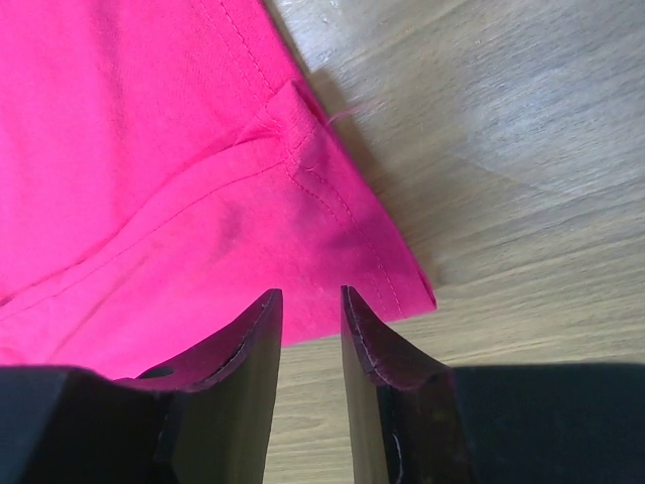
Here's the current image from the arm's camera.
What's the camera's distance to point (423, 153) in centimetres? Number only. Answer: 14.0
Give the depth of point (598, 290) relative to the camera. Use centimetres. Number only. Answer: 14.8
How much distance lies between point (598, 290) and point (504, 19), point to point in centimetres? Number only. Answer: 10.3
